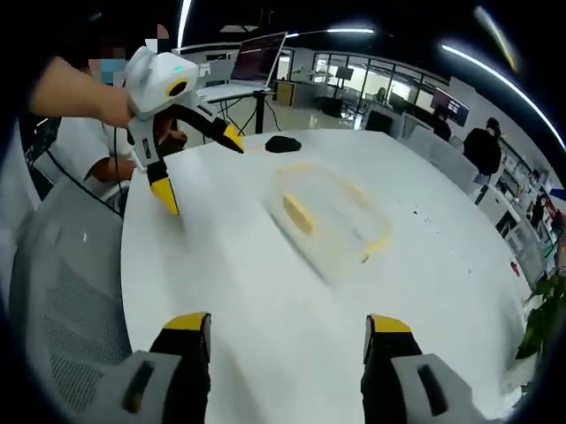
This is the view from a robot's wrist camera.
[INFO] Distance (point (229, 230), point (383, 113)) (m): 3.939
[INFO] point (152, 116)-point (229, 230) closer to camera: point (152, 116)
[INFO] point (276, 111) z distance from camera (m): 3.358
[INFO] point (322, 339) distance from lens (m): 0.185
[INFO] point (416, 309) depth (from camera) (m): 0.210
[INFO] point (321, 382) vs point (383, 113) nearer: point (321, 382)
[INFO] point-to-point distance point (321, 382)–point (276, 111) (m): 4.102
